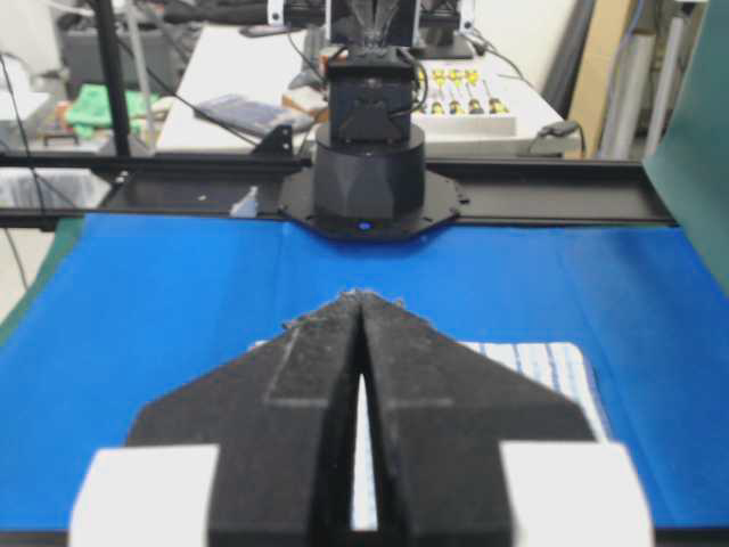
Between point [596, 254] and point [431, 419], the one lying at greater depth is point [596, 254].
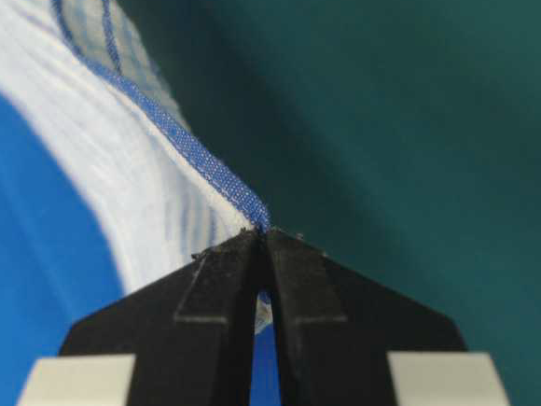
Between point [60, 387] and point [465, 155], the one lying at greater depth is point [465, 155].
